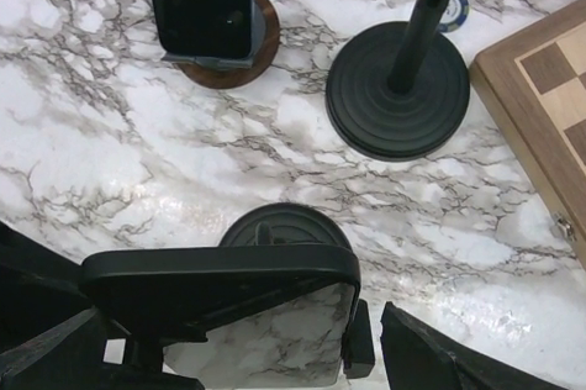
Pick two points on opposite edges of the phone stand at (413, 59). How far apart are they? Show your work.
Actual span ≈ 9.9 cm
Edges: (334, 64), (462, 57)
Apparent span = √((462 - 334)² + (64 - 57)²) = 128 px
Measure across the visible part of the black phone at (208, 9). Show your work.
Actual span ≈ 6.9 cm
Edges: (154, 9), (252, 9)
Apparent span = 252 - 154 = 98 px
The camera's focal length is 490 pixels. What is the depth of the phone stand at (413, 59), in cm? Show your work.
Distance = focal length · actual span / apparent span = 490 · 9.9 / 128 = 37.9 cm
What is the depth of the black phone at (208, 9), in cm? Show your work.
Distance = focal length · actual span / apparent span = 490 · 6.9 / 98 = 34.5 cm
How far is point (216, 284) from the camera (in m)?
0.133
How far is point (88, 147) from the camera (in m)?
0.413
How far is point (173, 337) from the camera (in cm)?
16.9
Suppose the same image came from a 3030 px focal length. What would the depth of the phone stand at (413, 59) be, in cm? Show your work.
Distance = focal length · actual span / apparent span = 3030 · 9.9 / 128 = 234.4 cm
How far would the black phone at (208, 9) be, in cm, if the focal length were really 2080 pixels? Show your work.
Distance = focal length · actual span / apparent span = 2080 · 6.9 / 98 = 146.4 cm
